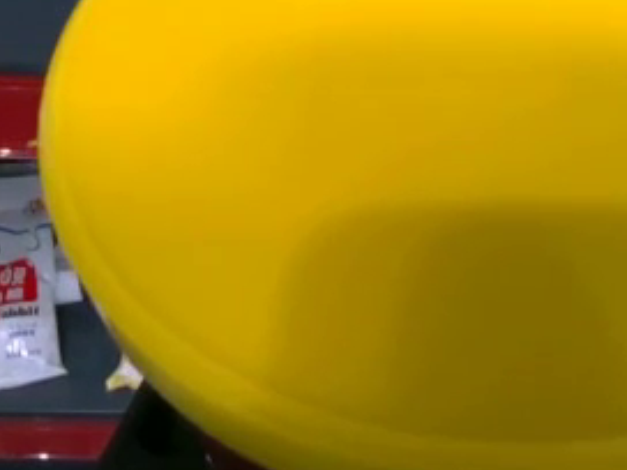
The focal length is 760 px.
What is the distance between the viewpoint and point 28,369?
0.698 metres

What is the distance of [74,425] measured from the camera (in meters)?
0.690

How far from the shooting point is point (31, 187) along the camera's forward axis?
764mm

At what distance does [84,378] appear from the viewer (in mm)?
706
